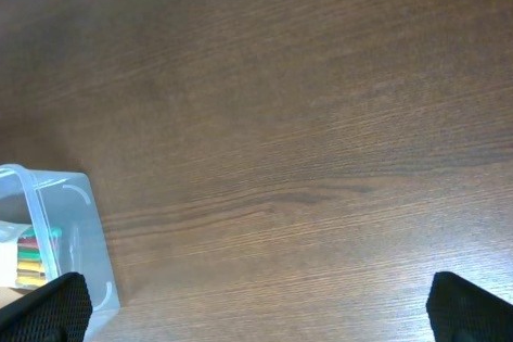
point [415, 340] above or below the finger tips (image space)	below
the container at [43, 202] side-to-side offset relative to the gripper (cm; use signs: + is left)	19
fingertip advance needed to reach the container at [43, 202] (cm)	19
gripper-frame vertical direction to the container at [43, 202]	down
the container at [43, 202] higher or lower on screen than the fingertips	higher
